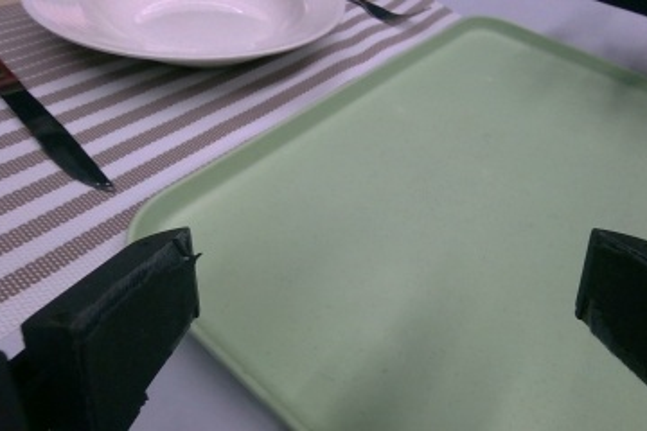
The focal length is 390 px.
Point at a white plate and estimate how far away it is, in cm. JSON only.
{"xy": [178, 31], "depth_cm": 29.4}
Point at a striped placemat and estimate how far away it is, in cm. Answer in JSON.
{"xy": [157, 117], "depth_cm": 23.5}
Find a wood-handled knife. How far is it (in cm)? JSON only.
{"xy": [62, 148], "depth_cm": 20.8}
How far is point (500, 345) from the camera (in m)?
0.164
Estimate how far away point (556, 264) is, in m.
0.196
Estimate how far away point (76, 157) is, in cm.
20.6
